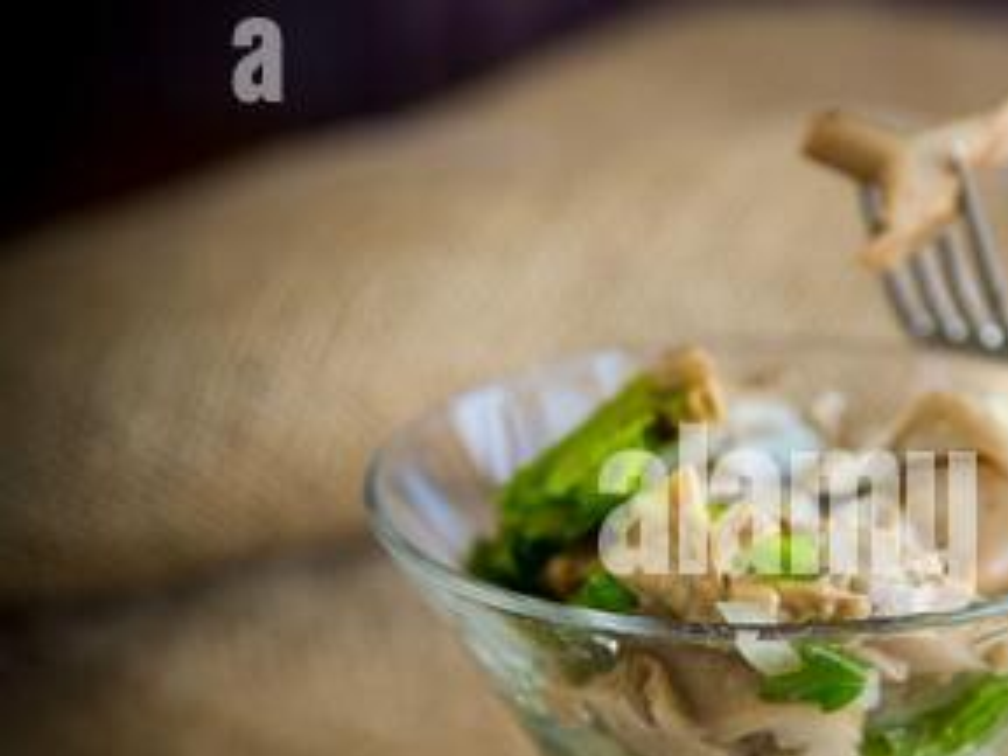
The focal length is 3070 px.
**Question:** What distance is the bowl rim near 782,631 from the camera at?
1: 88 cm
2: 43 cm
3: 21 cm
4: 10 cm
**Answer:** 2

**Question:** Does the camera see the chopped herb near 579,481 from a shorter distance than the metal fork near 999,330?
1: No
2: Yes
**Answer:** 2

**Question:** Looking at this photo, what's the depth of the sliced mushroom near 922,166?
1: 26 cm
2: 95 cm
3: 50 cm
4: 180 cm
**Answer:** 3

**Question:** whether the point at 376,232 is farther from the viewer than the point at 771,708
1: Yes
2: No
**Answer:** 1

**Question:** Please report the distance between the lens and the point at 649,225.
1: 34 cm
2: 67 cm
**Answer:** 2

